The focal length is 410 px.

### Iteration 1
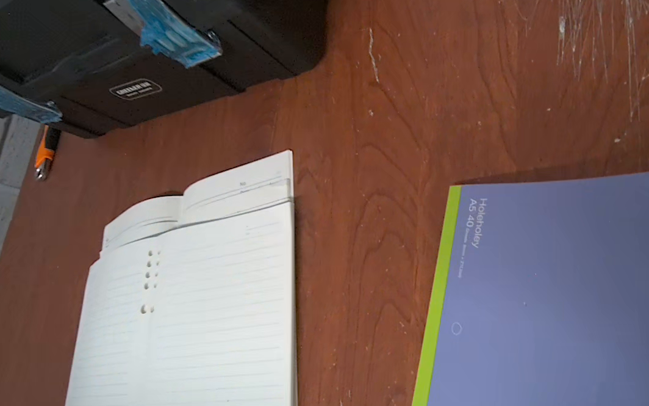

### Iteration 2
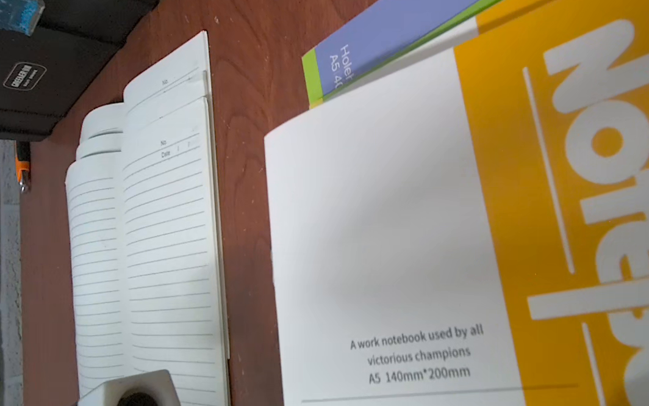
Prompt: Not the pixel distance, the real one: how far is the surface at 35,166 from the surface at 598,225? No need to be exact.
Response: Around 0.73 meters.

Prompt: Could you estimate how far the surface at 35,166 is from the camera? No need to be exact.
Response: It's about 0.65 meters away.

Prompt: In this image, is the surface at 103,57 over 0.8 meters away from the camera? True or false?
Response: false

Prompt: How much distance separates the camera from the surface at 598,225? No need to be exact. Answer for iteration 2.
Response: Maybe 0.10 meters.

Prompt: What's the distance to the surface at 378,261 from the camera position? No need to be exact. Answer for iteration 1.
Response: That's 0.28 meters.

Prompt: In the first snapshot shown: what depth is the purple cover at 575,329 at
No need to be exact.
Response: The camera is 0.20 meters from the purple cover at 575,329.

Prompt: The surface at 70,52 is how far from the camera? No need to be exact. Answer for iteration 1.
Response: Approximately 0.39 meters.

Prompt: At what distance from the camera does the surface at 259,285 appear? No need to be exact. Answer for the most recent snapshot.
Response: That's 0.24 meters.

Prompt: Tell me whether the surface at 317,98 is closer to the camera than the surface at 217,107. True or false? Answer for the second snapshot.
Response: true

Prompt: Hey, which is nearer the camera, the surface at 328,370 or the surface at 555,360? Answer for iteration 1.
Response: The nearer one is the surface at 555,360.

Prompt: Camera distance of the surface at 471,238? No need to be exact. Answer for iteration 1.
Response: The depth is 0.24 meters.

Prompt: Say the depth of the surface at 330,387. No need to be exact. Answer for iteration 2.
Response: The depth is 0.15 meters.

